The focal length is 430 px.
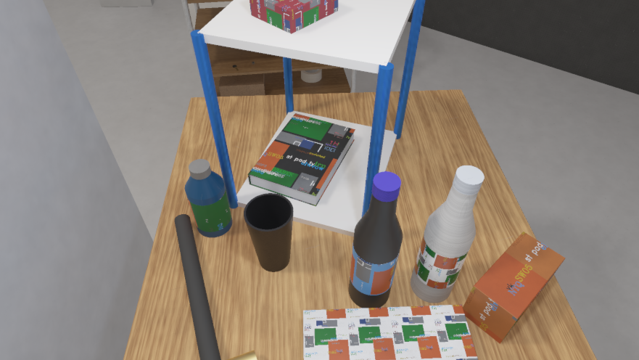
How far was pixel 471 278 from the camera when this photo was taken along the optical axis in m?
0.65

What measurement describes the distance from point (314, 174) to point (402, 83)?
0.23 meters

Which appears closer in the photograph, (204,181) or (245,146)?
(204,181)

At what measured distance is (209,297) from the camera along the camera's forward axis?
0.62m

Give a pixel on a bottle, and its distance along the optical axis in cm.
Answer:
(376, 244), 50.7 cm

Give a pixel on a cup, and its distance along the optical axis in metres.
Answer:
(273,239), 0.583 metres

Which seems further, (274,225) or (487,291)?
(274,225)

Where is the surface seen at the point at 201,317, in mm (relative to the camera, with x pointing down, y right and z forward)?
(183, -158, 575)

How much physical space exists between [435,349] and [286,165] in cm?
38.5

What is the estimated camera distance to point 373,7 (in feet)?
1.87

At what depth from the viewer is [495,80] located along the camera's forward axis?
2500 mm

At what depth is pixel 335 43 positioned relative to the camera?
503 millimetres

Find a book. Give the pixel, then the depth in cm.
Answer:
[302,159], 77.2 cm

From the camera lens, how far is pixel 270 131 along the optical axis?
0.89m

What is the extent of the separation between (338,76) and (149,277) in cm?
173.2

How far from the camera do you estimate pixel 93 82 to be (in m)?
2.47

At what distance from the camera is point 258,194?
749mm

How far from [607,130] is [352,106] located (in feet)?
6.13

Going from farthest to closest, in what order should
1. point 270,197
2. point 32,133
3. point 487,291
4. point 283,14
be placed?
point 32,133 → point 270,197 → point 487,291 → point 283,14

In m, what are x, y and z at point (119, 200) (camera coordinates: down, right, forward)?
(0.053, -0.517, 1.115)
